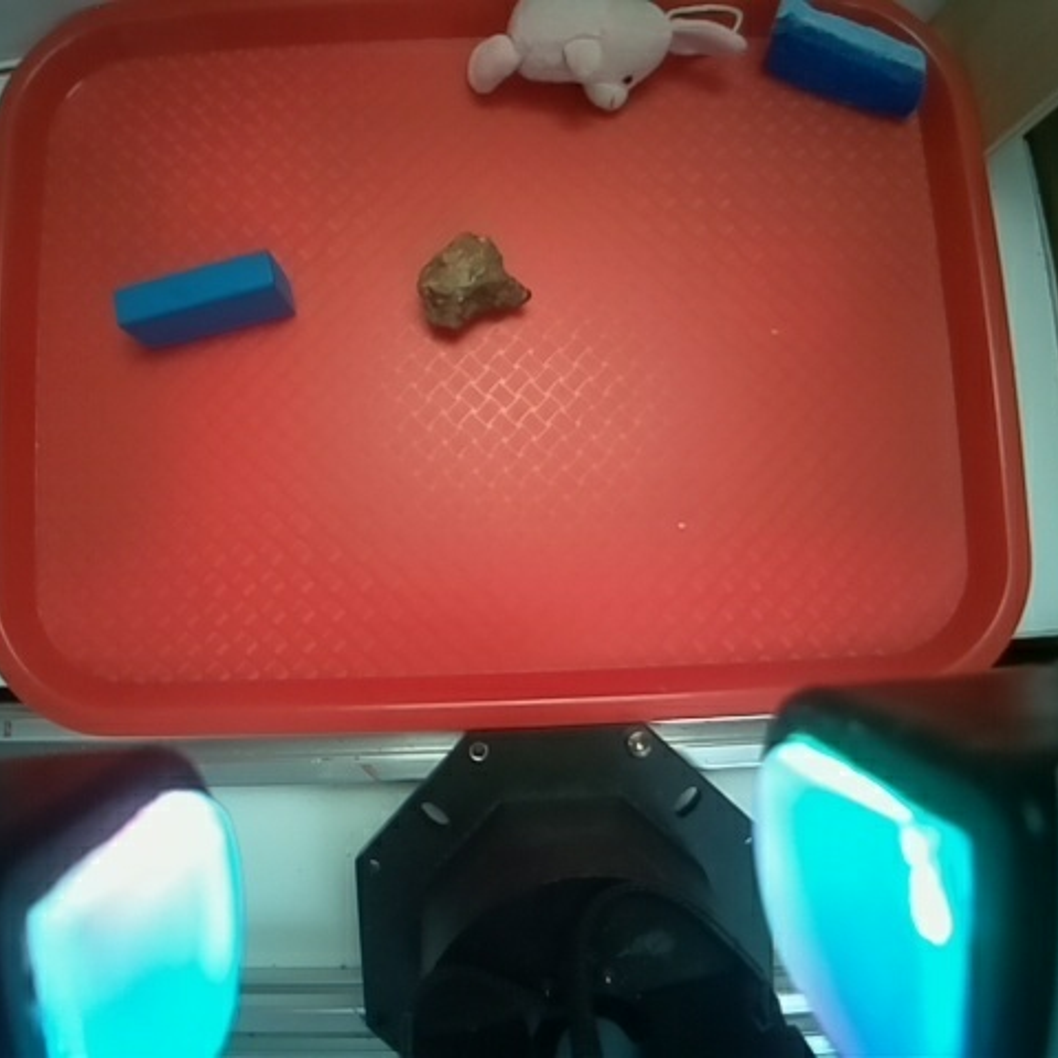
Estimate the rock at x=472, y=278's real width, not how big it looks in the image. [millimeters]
approx. 37 millimeters
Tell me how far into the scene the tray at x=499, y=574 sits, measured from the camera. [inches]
approx. 11.0 inches
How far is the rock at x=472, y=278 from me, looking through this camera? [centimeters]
approx. 26.8 centimeters
